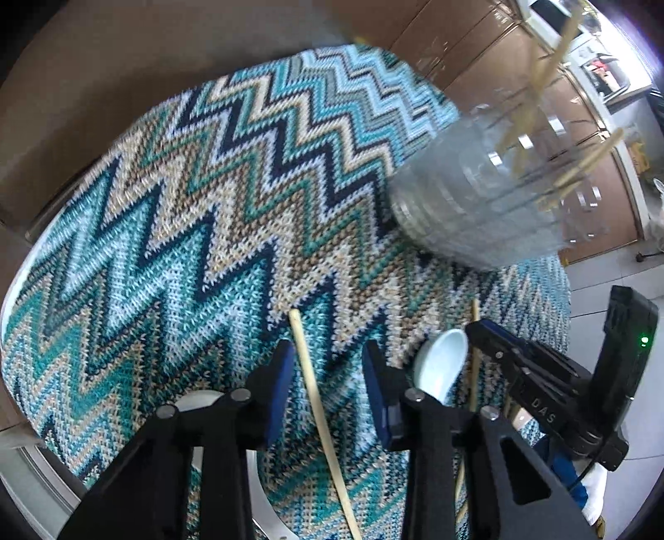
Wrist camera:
Where in the image do you see a zigzag knitted mat, and how far from the camera (in cm)? [174, 233], 12.1cm
What distance is the bamboo chopstick @ [309, 373] from the camera at, in cm? 13.3
Judge whether the white ceramic spoon @ [440, 361] lies more than 7cm away from the camera. Return a boolean. True
